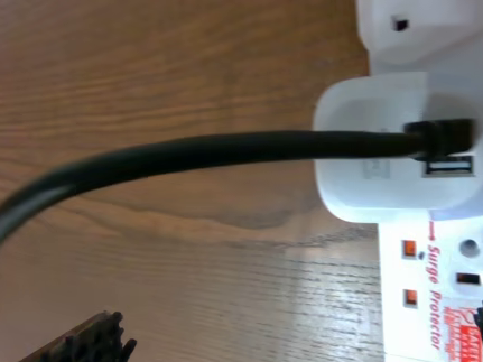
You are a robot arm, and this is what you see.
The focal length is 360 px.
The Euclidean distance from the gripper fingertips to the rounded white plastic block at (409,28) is one hundred thirteen millimetres.
